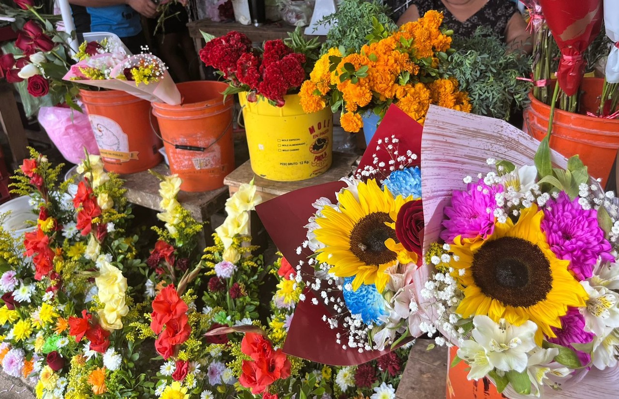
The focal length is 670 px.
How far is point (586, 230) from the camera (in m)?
1.03
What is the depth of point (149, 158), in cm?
235.9
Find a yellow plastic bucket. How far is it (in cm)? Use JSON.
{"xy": [287, 139], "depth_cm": 190.8}
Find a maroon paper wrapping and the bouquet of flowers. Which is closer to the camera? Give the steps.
Maroon paper wrapping: at (294, 234), depth ≈ 127.1 cm
Bouquet of flowers: at (387, 75), depth ≈ 161.8 cm
Depths: 127.1 < 161.8
Answer: maroon paper wrapping
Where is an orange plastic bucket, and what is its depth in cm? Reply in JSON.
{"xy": [198, 134], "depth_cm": 209.2}
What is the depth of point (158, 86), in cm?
199.8
